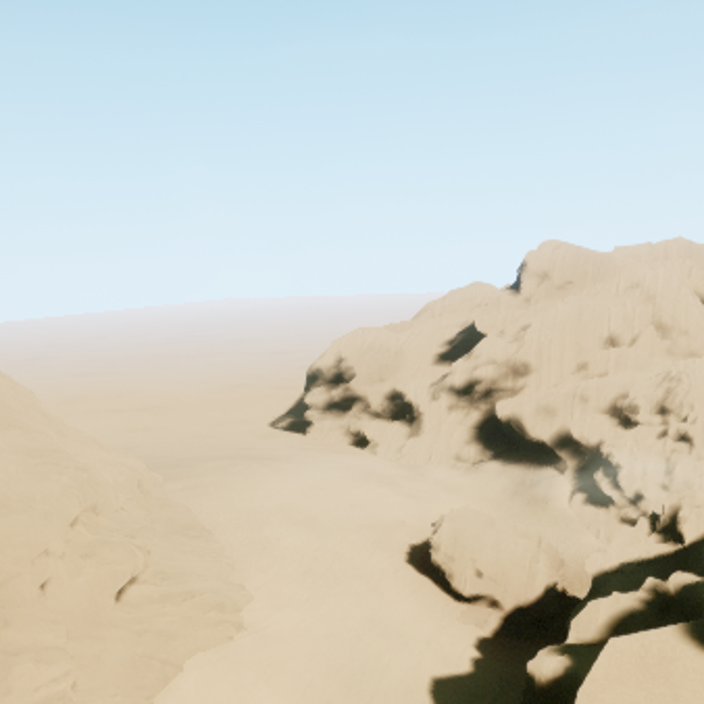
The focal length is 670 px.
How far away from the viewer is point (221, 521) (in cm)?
4978

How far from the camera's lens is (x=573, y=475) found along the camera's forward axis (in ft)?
216

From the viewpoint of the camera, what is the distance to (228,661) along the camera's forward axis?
31.3m

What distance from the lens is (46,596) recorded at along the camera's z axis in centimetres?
2579

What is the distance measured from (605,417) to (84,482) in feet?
179

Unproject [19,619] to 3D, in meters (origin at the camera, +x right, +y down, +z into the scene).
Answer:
(-12.06, 9.83, 22.96)

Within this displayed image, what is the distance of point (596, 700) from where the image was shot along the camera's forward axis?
16.5ft

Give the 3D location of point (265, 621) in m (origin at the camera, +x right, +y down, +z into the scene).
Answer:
(-5.06, 16.00, 37.02)

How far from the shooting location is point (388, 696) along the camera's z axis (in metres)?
33.2

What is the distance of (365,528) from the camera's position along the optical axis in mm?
52088

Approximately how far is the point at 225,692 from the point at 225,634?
388cm

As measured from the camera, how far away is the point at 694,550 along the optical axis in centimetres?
3222

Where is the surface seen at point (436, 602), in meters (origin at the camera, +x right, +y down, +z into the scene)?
(5.68, 17.08, 42.57)

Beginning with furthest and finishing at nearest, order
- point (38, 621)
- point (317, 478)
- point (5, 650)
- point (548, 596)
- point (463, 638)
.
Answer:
point (317, 478), point (548, 596), point (463, 638), point (38, 621), point (5, 650)

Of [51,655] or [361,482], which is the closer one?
[51,655]

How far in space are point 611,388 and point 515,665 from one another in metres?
41.3

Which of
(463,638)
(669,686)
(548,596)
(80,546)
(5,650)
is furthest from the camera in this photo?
(548,596)

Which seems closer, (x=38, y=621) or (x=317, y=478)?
(x=38, y=621)

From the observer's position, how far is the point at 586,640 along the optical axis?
21.5 m

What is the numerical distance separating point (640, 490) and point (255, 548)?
112 ft

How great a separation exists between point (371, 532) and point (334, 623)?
13609 mm

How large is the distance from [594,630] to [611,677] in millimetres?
19023

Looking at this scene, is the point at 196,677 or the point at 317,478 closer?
the point at 196,677
